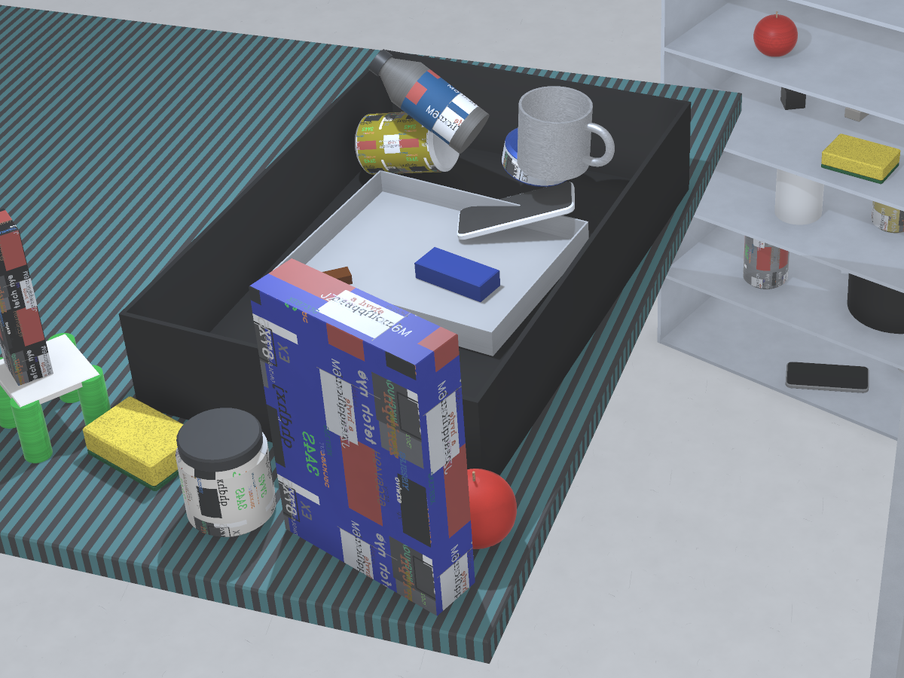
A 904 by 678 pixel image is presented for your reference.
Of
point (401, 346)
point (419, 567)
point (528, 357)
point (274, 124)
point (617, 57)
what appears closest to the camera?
point (401, 346)

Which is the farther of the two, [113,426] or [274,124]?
[274,124]

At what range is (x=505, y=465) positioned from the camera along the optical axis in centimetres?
178.2

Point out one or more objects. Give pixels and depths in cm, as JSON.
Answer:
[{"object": "phone", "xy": [517, 215], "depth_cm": 208.4}, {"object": "tray", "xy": [429, 221], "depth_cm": 214.1}]

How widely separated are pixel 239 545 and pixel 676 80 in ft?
5.077

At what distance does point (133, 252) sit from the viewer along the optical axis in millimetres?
2134

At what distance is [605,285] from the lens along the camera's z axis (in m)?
1.954

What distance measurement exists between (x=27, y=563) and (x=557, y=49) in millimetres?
1921

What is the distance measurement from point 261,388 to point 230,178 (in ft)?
1.741

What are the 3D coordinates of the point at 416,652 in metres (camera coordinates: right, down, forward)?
(-0.054, 0.472, 2.716)

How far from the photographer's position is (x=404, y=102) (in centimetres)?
209.2

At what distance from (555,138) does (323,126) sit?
294mm

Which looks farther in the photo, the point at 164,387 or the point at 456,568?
the point at 164,387

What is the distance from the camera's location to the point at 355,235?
6.972 ft

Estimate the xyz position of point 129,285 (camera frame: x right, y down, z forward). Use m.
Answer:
(-0.372, -0.061, 2.078)

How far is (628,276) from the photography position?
79.75 inches

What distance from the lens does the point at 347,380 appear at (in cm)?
153.1

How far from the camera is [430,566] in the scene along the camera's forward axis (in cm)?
159.0
